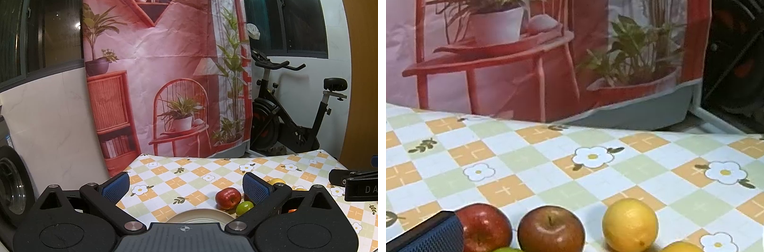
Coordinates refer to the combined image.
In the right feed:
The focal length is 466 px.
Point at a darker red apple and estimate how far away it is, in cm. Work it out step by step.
Position in the image: (551, 236)
Opposite edges: (517, 235), (586, 239)
Size in the image = sqrt((586 - 517)**2 + (239 - 235)**2) = 69 px
True size ~ 6.6 cm
Depth = focal length * true size / size in the image = 466 * 6.6 / 69 = 44.6 cm
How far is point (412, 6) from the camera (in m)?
0.96
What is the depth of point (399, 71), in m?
1.00
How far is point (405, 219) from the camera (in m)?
0.50
